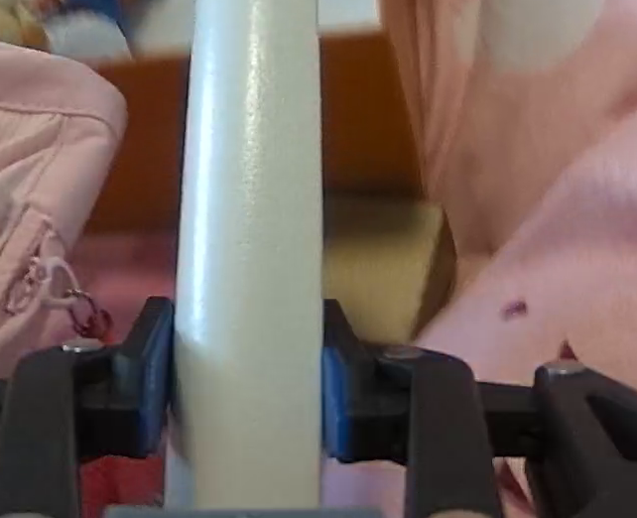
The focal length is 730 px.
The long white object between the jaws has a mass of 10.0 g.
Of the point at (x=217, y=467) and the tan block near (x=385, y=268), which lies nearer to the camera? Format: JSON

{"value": "point at (x=217, y=467)"}

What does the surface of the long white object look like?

Smooth and glossy

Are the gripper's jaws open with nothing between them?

No, they hold something.

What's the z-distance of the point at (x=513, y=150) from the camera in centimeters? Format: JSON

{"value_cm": 28.5}

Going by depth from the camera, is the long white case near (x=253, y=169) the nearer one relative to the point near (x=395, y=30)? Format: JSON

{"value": true}

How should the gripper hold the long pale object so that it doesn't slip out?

Firmly and evenly from both sides

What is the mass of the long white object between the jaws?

The long white object has a mass of 10.0 g.

